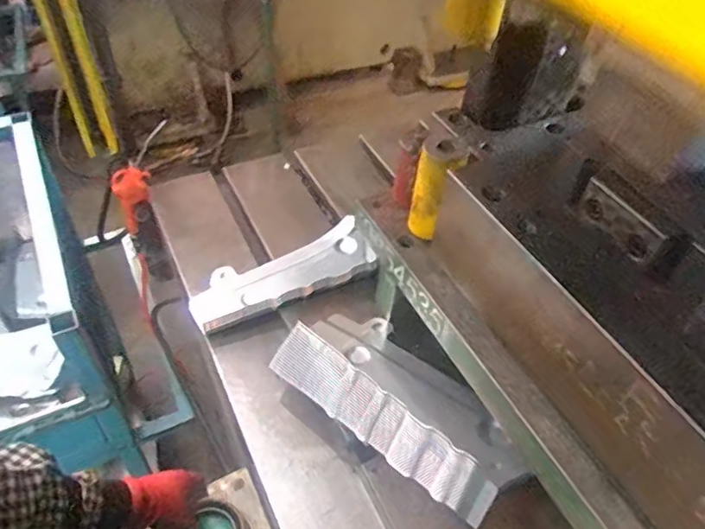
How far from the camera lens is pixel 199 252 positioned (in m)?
0.87

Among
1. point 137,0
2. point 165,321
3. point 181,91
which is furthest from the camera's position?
point 181,91

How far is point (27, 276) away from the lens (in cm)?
128.0

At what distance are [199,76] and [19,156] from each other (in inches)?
64.56

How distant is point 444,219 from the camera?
58.8 cm

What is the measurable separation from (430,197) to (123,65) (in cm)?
247.6

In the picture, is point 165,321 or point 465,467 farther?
point 165,321

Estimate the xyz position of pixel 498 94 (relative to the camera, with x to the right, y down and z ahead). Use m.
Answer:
(0.166, -0.193, 0.621)

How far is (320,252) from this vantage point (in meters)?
0.86

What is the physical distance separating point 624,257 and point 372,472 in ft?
1.19

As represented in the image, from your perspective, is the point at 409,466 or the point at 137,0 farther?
the point at 137,0

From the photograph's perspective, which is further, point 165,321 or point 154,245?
point 165,321

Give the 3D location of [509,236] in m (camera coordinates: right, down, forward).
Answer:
(0.144, -0.026, 0.500)

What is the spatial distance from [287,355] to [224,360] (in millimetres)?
131

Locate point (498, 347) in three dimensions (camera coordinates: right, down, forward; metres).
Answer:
(0.146, 0.083, 0.546)

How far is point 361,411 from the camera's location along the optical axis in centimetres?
59.1

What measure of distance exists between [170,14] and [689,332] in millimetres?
2498

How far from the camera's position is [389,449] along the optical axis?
22.40 inches

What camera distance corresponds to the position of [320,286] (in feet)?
2.52

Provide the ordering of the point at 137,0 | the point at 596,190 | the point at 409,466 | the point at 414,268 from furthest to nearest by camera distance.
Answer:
the point at 137,0 > the point at 414,268 > the point at 409,466 > the point at 596,190

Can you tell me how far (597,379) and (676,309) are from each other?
8.3 cm

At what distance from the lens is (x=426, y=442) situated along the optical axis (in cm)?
53.4

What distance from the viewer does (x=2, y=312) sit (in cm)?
121.4
